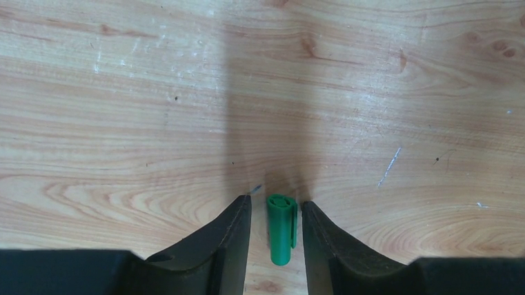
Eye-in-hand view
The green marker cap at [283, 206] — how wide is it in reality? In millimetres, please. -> roughly 14 mm
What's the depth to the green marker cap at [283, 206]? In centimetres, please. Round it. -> roughly 14 cm
